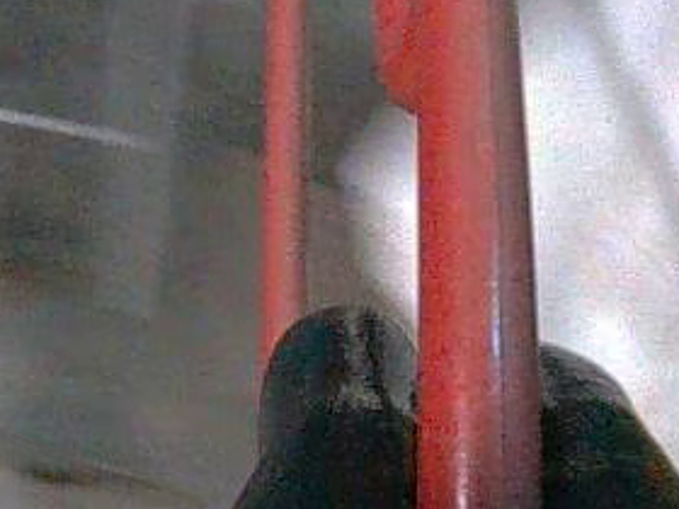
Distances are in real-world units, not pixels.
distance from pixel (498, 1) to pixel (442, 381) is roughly 0.027 m
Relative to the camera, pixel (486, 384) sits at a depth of 0.064 m.
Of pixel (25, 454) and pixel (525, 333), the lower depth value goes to pixel (525, 333).
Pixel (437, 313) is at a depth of 0.067 m.
